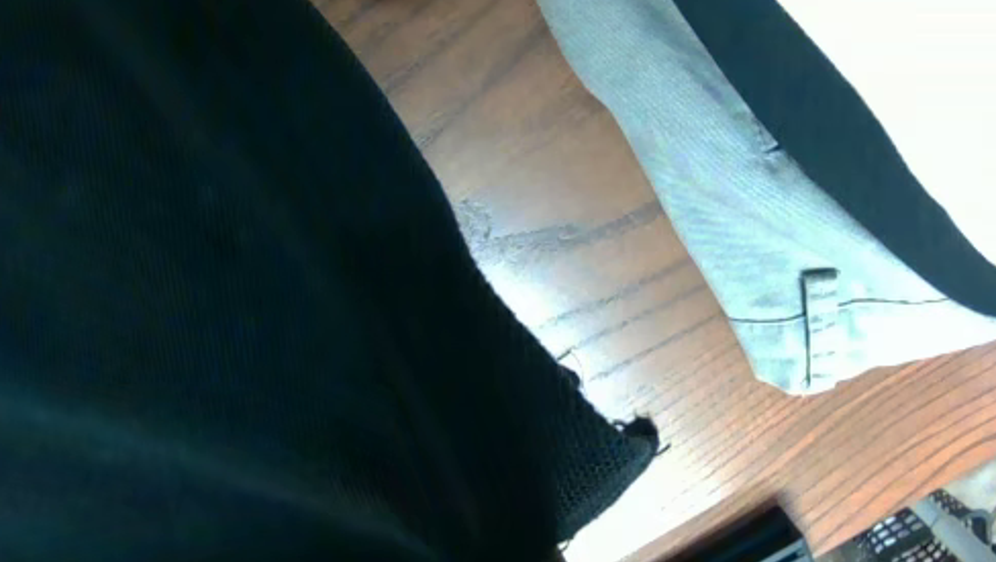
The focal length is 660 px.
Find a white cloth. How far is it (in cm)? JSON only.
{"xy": [825, 325], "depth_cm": 21.5}
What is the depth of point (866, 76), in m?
0.149
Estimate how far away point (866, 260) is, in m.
0.195
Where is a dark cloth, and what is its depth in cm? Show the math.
Location: (803, 101)
Endpoints: (826, 193), (885, 134)
Apparent span = √((885 − 826)² + (193 − 134)²) = 83 px
True span ≈ 2.0 cm
Depth = focal length × true span / apparent span = 660 × 2.0 / 83 = 15.9 cm
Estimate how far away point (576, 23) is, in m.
0.153
